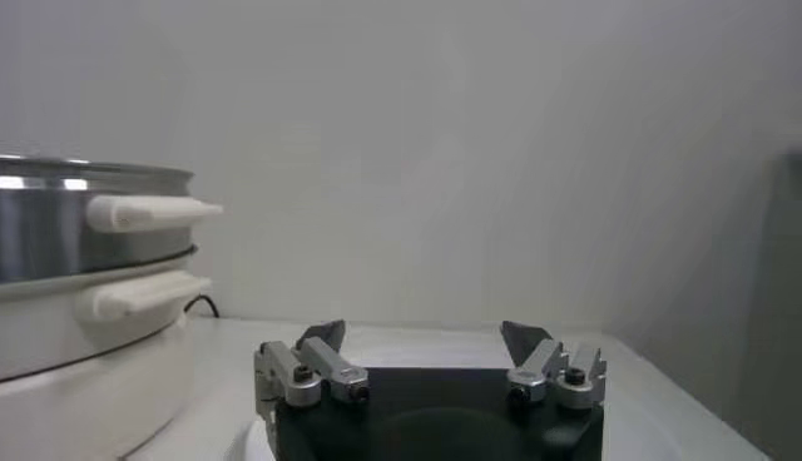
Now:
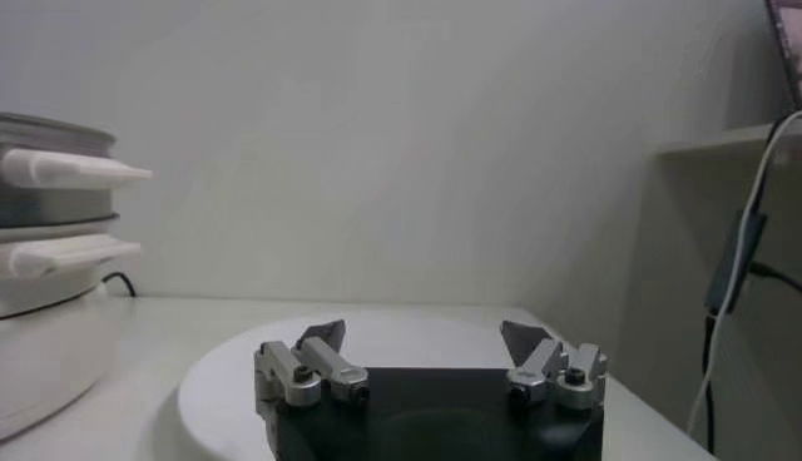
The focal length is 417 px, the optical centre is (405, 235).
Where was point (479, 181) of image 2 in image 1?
[562, 194]
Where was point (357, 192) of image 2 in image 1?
[430, 211]
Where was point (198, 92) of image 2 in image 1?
[273, 118]
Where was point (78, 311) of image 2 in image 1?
[158, 345]
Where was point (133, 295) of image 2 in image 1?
[216, 315]
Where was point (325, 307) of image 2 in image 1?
[398, 331]
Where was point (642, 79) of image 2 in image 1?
[761, 67]
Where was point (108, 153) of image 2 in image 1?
[186, 189]
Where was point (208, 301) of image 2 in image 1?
[285, 322]
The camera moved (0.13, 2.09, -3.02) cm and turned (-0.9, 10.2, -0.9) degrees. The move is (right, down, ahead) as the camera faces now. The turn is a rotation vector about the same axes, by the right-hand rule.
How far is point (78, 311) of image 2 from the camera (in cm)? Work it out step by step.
In image 1: (158, 345)
Lens distortion: small
With the camera's turn undone = (158, 345) rotated by (0.9, -10.2, 0.9) degrees = (44, 348)
Disparity in y = 348 - 311 = 37 px
Pixels from centre = 348 - 235 = 113 px
Depth = (focal length · move down - pixels from centre · move ahead) / disparity = (417 · 2.09 - 113 · (-3.02)) / 37 = (871.53 - (-341.26)) / 37 = 1212.79 / 37 = 32.8 cm
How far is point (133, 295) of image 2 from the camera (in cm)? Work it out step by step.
In image 1: (216, 315)
Lens distortion: small
With the camera's turn undone = (216, 315) rotated by (0.9, -10.2, 0.9) degrees = (117, 312)
Disparity in y = 312 - 295 = 17 px
Pixels from centre = 312 - 235 = 77 px
Depth = (focal length · move down - pixels from centre · move ahead) / disparity = (417 · 2.09 - 77 · (-3.02)) / 17 = (871.53 - (-232.54)) / 17 = 1104.07 / 17 = 64.9 cm
